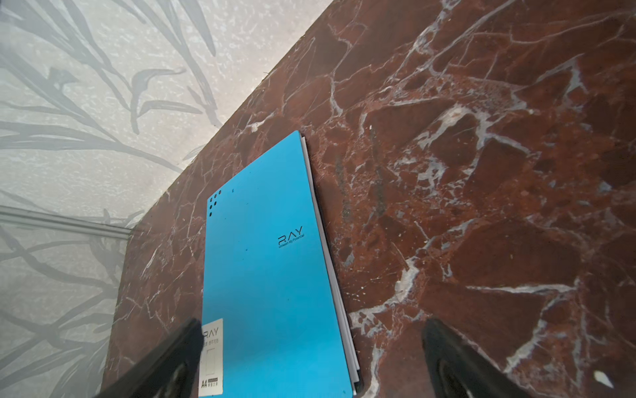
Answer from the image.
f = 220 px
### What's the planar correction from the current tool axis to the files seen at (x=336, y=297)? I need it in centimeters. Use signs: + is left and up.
(-2.9, -10.0)

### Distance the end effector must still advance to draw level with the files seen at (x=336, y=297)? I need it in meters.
0.103

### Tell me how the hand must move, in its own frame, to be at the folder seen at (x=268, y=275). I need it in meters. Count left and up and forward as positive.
(+0.050, -0.125, +0.158)

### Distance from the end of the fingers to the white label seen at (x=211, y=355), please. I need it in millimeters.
303

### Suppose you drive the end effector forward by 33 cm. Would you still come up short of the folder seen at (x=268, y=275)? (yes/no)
no

